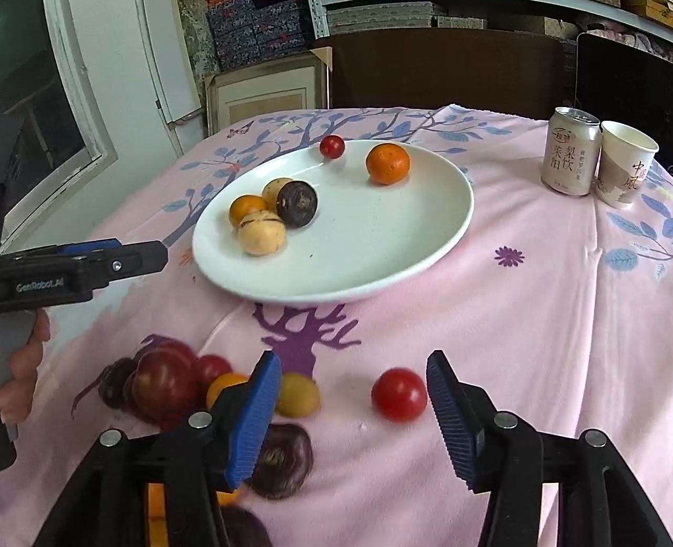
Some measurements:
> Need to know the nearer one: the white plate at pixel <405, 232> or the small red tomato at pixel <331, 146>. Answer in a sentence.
Of the small red tomato at pixel <331, 146> and the white plate at pixel <405, 232>, the one nearer the lens is the white plate.
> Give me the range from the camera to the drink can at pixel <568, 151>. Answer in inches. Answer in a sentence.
The drink can at pixel <568, 151> lies at roughly 9.9in from the camera.
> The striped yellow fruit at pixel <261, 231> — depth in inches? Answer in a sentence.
The distance between the lens and the striped yellow fruit at pixel <261, 231> is 10.4in.
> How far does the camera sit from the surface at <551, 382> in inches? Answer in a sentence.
The surface at <551, 382> has a depth from the camera of 6.1in.
